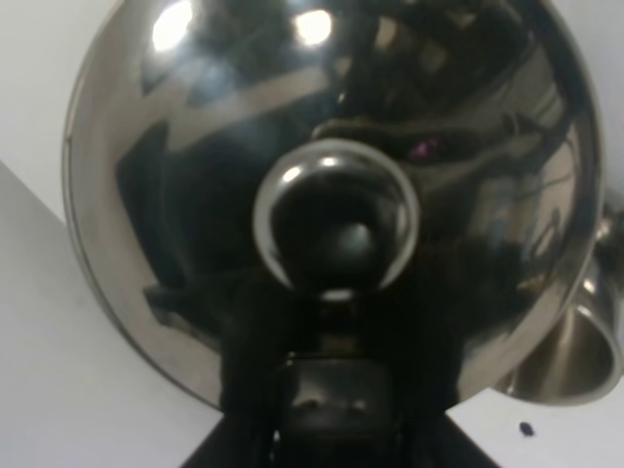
Query: If I'm looking through this camera, how far away is the surface at (593, 362)? Reply in plain English.
Result: About 203mm.
Query: What distance separates the surface at (49, 194) from the camera? Reply in plain English.
Result: It's roughly 373mm from the lens.
Query: I'm trying to tell which is farther from the camera, the surface at (610, 257) or the surface at (15, 112). Reply in plain English.
Result: The surface at (15, 112) is further away.
Query: Work out how far the surface at (33, 73) is from the camera's viewpoint. Reply in plain English.
Result: Approximately 295mm.
Query: Depth to the surface at (525, 440), please. Reply in plain English.
Result: 313mm from the camera.
Query: distance camera the surface at (585, 438)
Reply in plain English.
Result: The camera is 289mm from the surface at (585, 438).
Query: I need the actual distance from the surface at (593, 362) to the surface at (49, 194), not the on-screen one. Reply in plain English.
Result: Just about 317mm.
